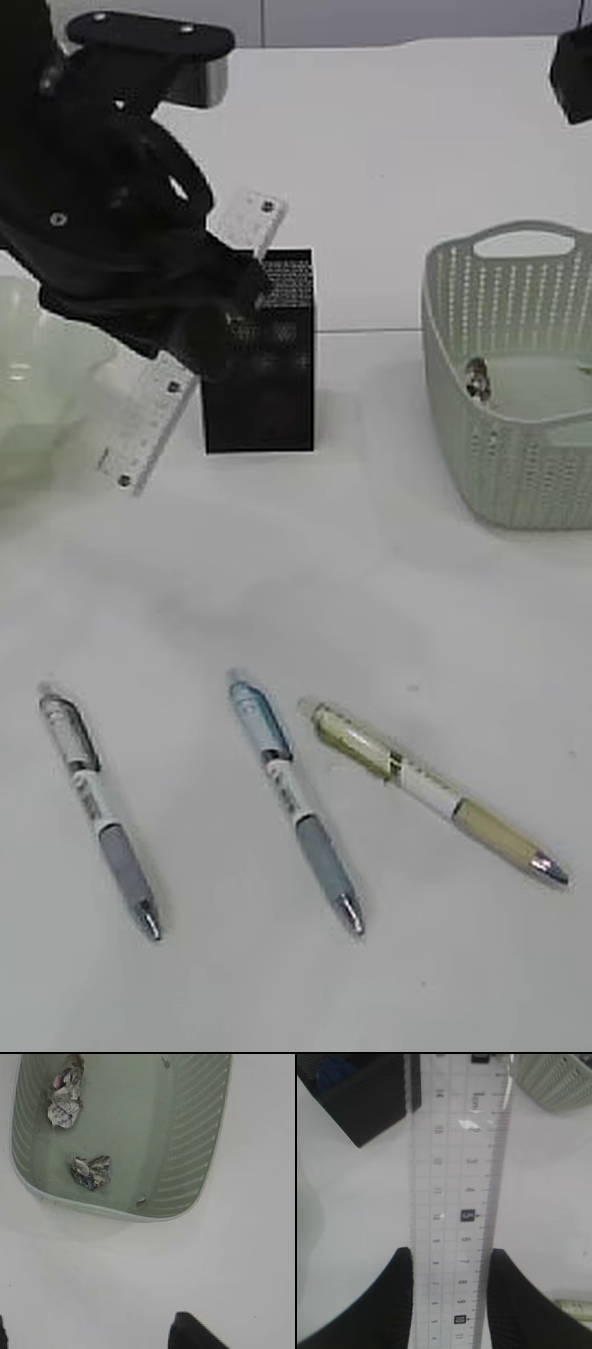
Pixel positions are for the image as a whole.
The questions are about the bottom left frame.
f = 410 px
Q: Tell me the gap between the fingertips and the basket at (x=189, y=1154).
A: 266 millimetres, roughly.
